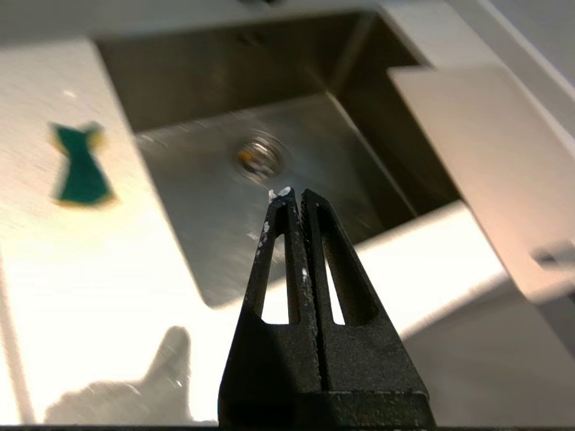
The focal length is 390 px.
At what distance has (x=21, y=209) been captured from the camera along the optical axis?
1.015 ft

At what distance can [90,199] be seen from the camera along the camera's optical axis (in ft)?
1.099

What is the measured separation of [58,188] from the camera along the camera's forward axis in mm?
332

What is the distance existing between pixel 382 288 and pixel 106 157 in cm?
29.6

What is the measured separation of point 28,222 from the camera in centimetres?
30.5

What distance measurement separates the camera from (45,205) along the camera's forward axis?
0.319m

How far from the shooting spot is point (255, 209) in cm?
64.9

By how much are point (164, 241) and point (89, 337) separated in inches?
3.83

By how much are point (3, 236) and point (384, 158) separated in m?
0.625

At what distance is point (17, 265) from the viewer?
28.4cm

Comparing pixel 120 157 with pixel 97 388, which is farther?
pixel 120 157

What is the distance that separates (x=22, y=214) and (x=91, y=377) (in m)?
0.148

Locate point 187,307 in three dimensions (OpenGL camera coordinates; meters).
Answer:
(-0.082, -0.075, -0.312)

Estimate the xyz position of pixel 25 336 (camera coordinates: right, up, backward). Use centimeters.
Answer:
(-18.5, -8.6, -26.2)

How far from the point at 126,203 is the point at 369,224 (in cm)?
44.8

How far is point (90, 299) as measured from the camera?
290 mm

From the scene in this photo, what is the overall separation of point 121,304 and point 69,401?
74 mm

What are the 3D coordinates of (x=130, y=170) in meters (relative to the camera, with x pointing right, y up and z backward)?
(-0.151, 0.043, -0.367)

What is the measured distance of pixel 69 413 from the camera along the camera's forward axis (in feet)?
0.814
